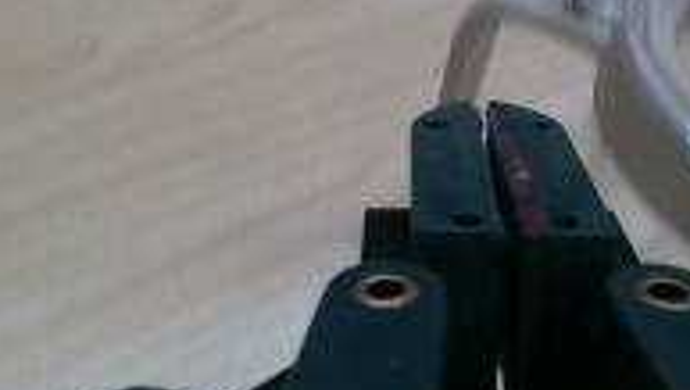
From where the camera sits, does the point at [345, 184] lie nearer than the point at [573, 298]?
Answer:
no
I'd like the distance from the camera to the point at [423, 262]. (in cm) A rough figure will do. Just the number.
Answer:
8
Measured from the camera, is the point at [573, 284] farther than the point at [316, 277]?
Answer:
no
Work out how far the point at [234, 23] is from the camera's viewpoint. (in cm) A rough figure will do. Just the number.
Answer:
27
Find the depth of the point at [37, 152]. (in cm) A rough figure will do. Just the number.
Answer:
22
